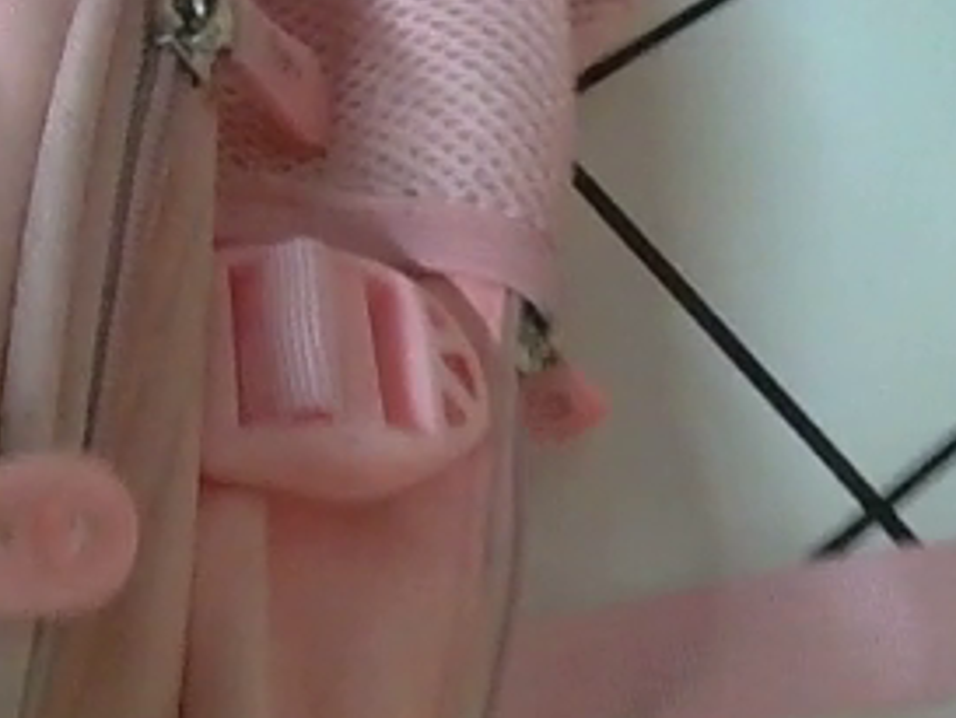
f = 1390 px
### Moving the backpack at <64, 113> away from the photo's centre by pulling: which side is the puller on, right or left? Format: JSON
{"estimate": "left"}

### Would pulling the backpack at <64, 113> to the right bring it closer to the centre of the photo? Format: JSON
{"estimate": "yes"}

